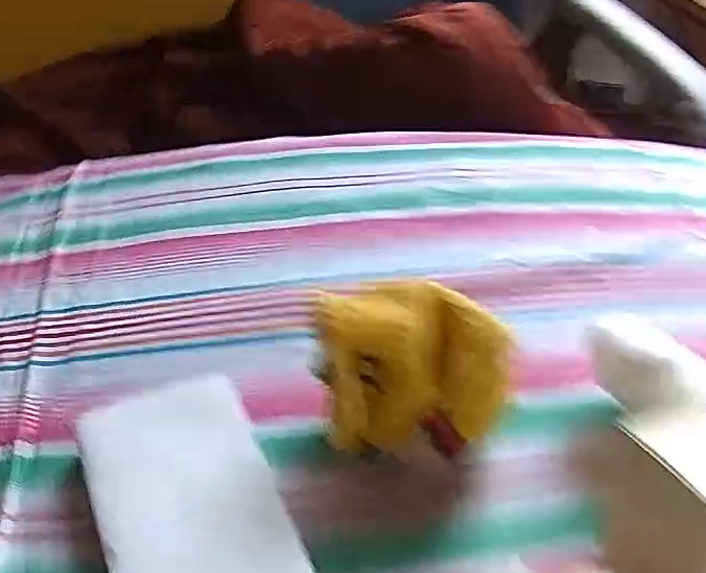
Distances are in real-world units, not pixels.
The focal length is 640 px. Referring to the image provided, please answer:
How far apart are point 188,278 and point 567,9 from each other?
2.167ft

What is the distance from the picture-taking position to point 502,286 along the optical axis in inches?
11.28

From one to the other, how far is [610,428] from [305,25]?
1.676ft

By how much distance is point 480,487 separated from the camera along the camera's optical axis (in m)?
0.21

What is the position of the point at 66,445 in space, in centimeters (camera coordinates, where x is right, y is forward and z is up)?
(-10.4, 21.2, -5.6)

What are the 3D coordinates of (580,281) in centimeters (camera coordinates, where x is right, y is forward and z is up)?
(10.8, 29.4, 0.7)

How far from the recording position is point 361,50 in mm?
450

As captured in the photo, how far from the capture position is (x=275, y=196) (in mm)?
329

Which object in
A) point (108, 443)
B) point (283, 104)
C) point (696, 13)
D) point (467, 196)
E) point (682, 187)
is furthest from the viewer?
point (696, 13)

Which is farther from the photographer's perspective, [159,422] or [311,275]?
[311,275]

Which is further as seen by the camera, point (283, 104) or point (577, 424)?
point (283, 104)

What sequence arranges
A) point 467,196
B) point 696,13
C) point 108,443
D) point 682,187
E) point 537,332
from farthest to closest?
point 696,13, point 682,187, point 467,196, point 537,332, point 108,443

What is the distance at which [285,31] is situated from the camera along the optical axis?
591 millimetres

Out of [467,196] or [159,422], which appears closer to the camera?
[159,422]

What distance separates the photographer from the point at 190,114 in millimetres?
593

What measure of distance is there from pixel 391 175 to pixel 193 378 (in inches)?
6.54

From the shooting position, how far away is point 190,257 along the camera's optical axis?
0.29 meters

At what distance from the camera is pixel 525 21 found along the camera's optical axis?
83.7 centimetres

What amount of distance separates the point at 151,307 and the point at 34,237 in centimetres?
9.3

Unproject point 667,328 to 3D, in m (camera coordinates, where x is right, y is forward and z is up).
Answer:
(0.149, 0.277, -0.011)

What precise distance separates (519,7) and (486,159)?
58.7cm

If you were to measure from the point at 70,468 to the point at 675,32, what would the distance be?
905 mm

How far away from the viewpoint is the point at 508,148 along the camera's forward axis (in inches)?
14.91
